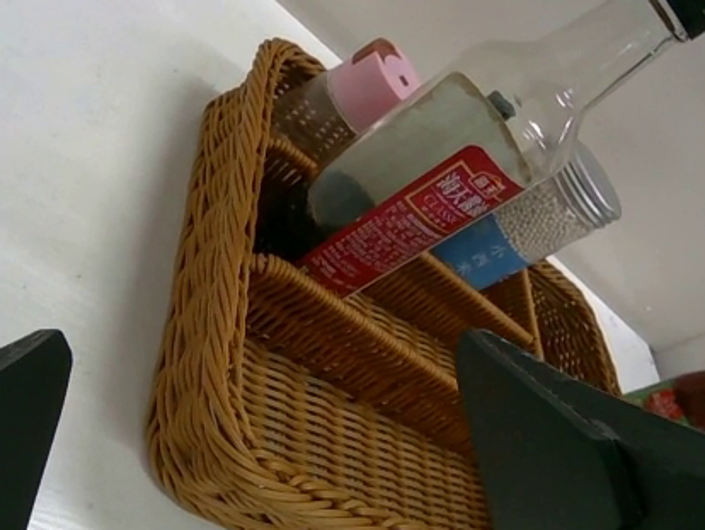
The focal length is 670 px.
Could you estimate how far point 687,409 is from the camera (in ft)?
1.90

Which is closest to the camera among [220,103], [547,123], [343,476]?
[547,123]

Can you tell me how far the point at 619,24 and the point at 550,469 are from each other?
21.4 cm

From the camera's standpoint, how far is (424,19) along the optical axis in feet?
2.08

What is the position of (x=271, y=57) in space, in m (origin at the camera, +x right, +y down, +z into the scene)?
(-0.048, -0.122, 0.388)

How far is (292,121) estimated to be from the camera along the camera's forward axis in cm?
37.5

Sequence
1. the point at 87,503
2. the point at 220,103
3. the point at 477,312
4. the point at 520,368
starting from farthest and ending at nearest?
the point at 477,312 → the point at 220,103 → the point at 87,503 → the point at 520,368

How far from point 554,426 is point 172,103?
1.164ft

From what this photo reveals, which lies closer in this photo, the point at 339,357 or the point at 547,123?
the point at 547,123

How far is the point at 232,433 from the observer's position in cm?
23.3

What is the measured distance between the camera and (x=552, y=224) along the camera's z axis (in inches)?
16.33

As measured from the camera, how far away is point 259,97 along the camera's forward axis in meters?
0.36

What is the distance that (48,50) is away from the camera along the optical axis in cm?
34.2

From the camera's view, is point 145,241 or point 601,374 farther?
point 601,374

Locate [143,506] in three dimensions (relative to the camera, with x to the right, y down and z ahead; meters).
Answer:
(-0.085, 0.099, 0.261)

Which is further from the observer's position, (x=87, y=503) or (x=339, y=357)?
(x=339, y=357)

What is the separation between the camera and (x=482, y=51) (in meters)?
0.29

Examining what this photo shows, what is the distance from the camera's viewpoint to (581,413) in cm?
9.6

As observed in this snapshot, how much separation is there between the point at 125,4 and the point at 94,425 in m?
0.28

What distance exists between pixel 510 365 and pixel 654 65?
63.9 centimetres

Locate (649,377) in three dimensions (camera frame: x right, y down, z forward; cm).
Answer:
(37.5, 14.3, 88.2)

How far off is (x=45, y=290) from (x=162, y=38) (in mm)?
222

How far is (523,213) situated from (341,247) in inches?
6.18
